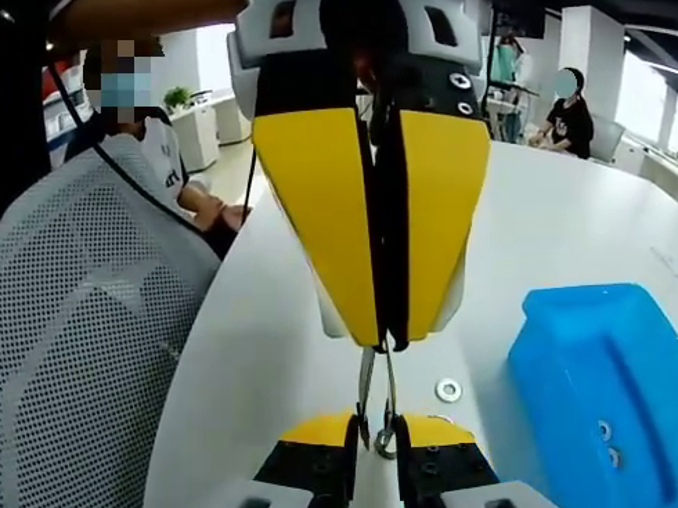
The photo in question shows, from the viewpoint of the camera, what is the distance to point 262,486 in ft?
0.180

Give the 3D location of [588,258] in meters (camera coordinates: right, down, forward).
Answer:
(0.270, -0.003, 0.234)

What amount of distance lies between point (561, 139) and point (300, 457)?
2.273m

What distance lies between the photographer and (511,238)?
26.8cm

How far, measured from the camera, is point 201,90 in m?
3.766

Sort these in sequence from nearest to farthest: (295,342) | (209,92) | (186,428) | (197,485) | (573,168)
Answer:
(197,485)
(186,428)
(295,342)
(573,168)
(209,92)

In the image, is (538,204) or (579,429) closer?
(579,429)

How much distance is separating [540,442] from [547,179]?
0.482 meters

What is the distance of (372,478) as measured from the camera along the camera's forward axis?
0.110m

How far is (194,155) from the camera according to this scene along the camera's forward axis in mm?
2872

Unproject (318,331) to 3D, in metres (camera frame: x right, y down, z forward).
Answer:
(-0.014, 0.051, 0.189)

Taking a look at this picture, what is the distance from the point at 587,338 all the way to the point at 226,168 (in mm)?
3237

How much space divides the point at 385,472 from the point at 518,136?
238.8 centimetres

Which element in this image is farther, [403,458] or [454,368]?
[454,368]

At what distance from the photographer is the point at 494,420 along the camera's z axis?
0.125 metres

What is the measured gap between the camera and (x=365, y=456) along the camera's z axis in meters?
0.120

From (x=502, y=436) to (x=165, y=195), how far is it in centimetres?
30.8

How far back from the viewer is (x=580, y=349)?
0.146m

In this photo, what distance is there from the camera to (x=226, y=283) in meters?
0.236

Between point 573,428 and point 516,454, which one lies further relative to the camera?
point 516,454

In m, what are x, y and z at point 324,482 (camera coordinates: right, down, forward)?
(-0.006, 0.060, 0.060)

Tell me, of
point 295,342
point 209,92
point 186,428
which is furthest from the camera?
point 209,92

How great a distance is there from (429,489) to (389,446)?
0.078m
